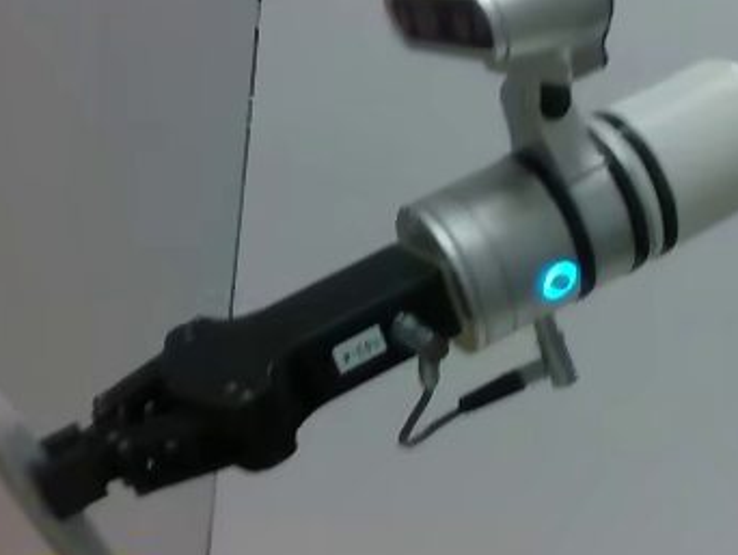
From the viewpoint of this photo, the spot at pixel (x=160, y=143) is 85 cm away.
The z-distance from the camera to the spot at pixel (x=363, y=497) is 95 cm.
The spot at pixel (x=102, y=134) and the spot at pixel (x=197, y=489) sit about 30 cm from each other.
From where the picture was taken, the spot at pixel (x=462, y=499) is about 93 cm away.
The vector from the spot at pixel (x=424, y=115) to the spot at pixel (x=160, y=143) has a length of 20 cm.
